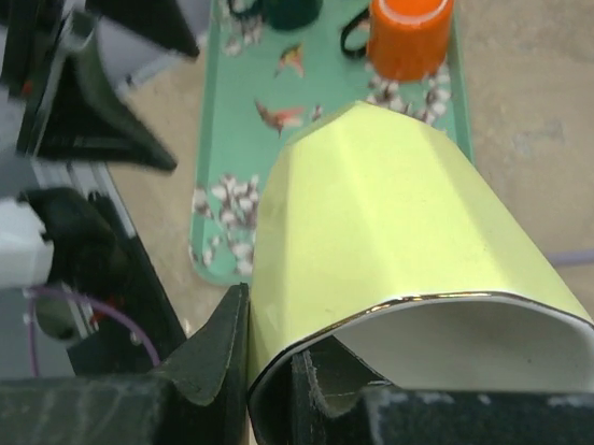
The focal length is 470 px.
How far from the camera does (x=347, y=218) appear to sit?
0.399 ft

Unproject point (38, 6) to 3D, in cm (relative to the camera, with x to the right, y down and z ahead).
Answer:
(-11.1, -9.2, 19.6)

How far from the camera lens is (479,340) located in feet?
0.476

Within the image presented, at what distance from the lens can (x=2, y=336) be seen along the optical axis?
52.2 cm

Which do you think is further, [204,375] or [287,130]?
[287,130]

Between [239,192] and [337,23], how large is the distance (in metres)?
0.255

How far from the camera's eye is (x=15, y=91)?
0.240m

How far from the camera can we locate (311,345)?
0.329ft

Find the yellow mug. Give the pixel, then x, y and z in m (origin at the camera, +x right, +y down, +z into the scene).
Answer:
[391, 224], at (0.023, 0.000, 0.117)

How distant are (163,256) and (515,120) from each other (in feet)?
1.384

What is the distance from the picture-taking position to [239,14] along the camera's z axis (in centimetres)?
61.5

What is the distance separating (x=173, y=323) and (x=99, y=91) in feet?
1.138

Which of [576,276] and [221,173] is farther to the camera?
[221,173]

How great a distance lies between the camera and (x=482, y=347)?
0.144 meters

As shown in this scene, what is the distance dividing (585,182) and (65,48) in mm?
496

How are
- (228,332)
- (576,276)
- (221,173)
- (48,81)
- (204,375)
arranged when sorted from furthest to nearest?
1. (221,173)
2. (576,276)
3. (48,81)
4. (228,332)
5. (204,375)

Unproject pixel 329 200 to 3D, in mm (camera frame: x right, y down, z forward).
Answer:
(9, -6, 130)

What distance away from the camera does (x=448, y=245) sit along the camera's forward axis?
11.1 cm
